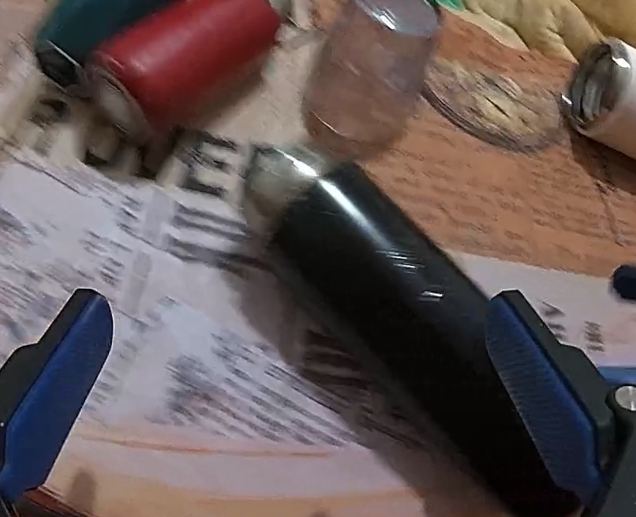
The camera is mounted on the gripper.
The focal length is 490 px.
- Quick one: point (604, 31) nearer the lens than point (622, 50)? Format: JSON
- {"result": false}
- which one closer to camera, point (552, 279) or point (199, 442)? Format: JSON
- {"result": "point (199, 442)"}
- Please report the distance between the lens and point (181, 344). [cm] Format: JSON
- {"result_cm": 21.6}
- Along the viewing direction, how far away is point (237, 9) (cm)? Format: JSON
- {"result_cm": 24.6}
